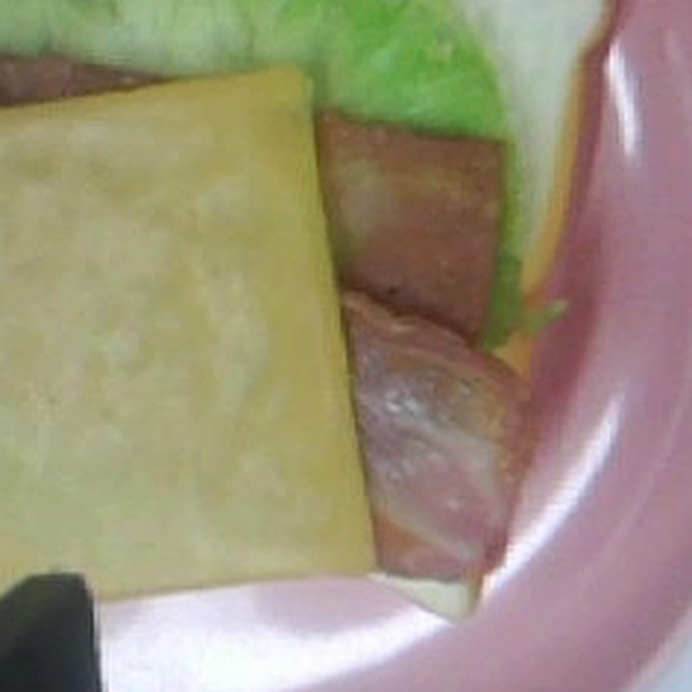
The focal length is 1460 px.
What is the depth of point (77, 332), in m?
0.23
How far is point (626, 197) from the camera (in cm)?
24.8
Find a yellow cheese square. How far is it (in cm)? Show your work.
Position in the image: (63, 315)
Edge pixels: (30, 107), (95, 592)
Span in pixels = sqrt((95 - 30)^2 + (592 - 107)^2) = 489 px
True span: about 7.7 cm
Depth = focal length * true span / span in pixels = 1460 * 7.7 / 489 = 23.0 cm
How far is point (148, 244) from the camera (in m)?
0.22
